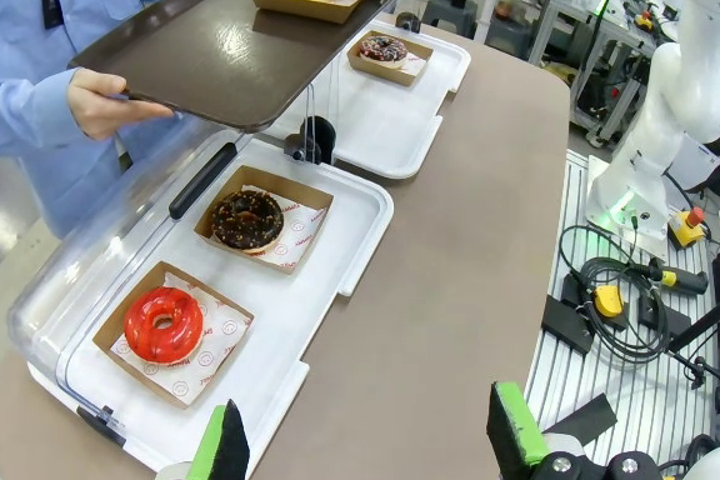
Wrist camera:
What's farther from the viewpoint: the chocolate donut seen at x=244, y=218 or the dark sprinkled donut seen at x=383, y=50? dark sprinkled donut
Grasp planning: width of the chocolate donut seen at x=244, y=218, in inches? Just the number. 4
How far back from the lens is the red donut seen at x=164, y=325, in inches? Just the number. 19
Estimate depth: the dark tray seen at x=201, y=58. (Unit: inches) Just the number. 19
